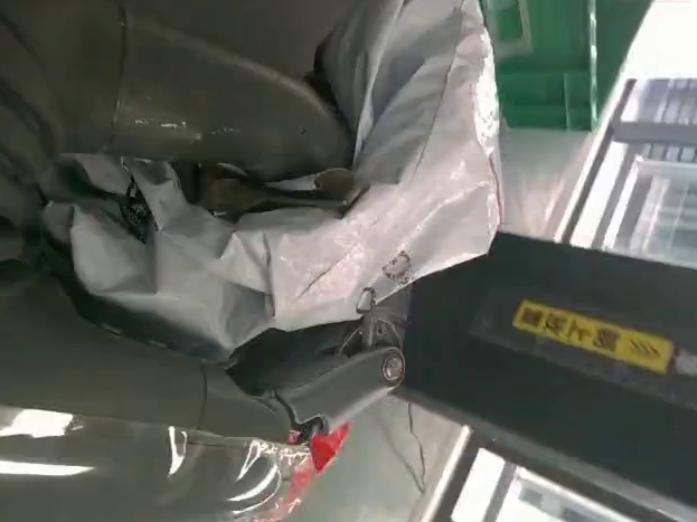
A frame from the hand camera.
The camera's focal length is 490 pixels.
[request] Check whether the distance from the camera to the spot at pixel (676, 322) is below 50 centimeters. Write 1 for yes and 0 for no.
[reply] 1
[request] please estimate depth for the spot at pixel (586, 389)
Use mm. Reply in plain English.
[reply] The distance between the lens and the spot at pixel (586, 389) is 289 millimeters.
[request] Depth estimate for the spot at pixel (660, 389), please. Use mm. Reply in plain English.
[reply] The spot at pixel (660, 389) is at a depth of 273 millimeters.
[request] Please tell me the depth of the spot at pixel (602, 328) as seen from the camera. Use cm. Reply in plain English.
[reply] The depth of the spot at pixel (602, 328) is 30.9 centimeters.
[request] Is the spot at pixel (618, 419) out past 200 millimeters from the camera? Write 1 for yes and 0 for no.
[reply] 1
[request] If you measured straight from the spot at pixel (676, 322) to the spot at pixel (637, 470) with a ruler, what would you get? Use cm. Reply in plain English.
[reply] The real-world distance between the spot at pixel (676, 322) and the spot at pixel (637, 470) is approximately 9.7 centimeters.
